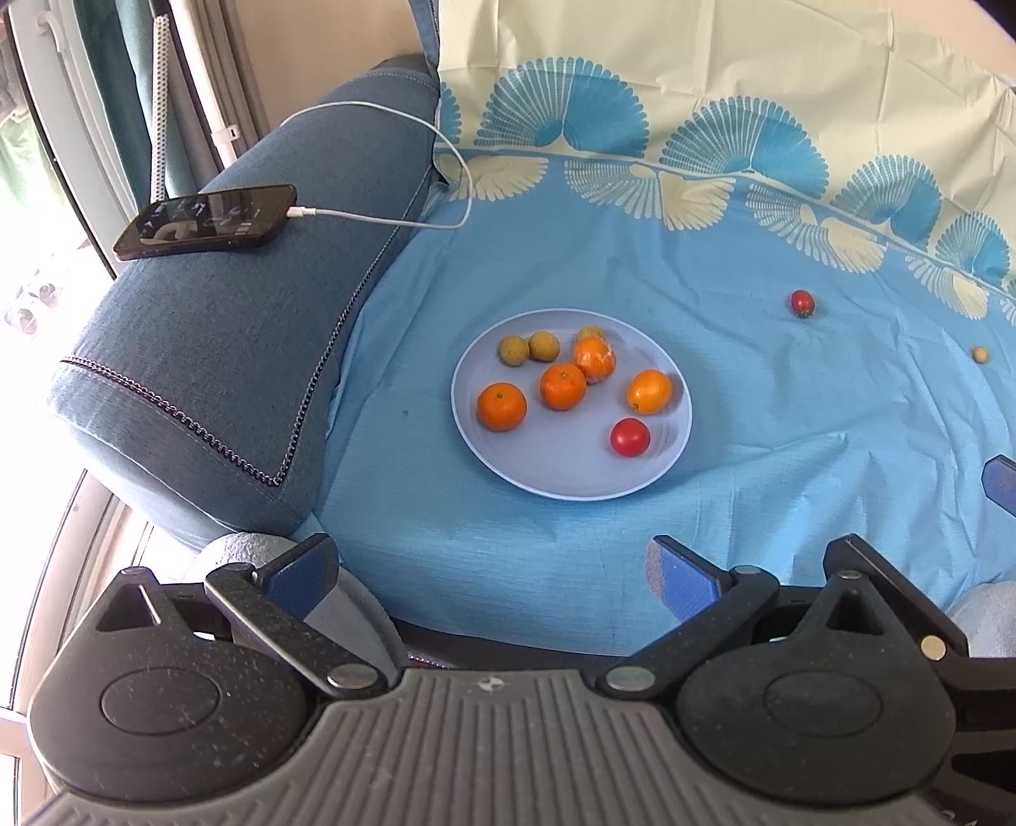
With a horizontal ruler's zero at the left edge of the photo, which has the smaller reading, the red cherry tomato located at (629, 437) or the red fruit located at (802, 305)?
the red cherry tomato
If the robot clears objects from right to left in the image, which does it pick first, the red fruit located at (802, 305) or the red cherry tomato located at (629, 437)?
the red fruit
